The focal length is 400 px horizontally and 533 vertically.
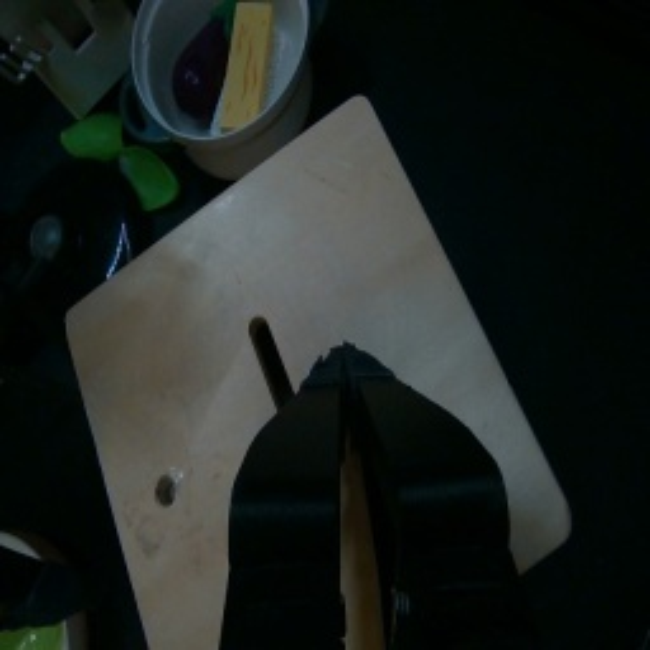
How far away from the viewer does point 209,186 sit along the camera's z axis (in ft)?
0.960

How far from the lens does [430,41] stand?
0.985 feet

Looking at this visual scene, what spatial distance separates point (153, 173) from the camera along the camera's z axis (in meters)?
0.289

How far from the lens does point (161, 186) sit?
0.946 feet

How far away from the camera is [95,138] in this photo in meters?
0.295

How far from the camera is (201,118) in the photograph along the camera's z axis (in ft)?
0.922

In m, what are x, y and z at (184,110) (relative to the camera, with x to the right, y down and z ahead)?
(-0.102, -0.114, 0.283)

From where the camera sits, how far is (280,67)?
0.276 meters

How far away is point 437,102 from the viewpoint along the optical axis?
0.292 meters
